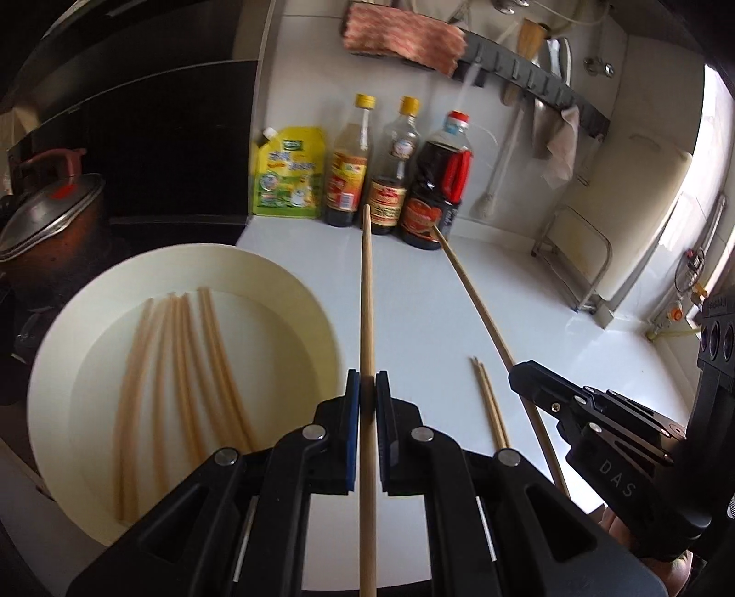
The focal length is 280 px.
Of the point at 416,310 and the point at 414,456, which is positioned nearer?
the point at 414,456

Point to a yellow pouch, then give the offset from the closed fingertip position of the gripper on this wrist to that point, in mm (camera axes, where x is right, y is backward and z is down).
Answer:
(287, 179), offset (-145, -335, -271)

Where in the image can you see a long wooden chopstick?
(366, 299)

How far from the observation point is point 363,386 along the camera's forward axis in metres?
0.120

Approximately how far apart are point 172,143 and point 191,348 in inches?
14.96

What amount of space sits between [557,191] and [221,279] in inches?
27.99

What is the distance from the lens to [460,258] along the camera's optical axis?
51.4 cm

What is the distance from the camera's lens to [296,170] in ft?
1.515

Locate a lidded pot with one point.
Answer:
[50, 220]

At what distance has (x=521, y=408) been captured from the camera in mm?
285

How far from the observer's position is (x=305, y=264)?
40.1cm

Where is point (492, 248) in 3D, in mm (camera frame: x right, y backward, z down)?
(287, -590, -138)

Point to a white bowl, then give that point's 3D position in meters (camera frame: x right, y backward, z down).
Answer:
[285, 275], at (-0.076, -0.254, -0.031)

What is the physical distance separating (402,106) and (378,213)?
0.198 metres

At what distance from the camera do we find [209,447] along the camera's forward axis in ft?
0.558

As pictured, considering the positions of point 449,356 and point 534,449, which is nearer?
point 534,449

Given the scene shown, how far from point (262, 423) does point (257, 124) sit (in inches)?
17.40

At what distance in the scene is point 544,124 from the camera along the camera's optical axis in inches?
15.61

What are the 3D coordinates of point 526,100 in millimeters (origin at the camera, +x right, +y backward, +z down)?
(320, -378, -416)

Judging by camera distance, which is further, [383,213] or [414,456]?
[383,213]

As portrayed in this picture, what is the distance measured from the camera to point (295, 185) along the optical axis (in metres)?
0.473

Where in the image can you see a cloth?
[404, 36]
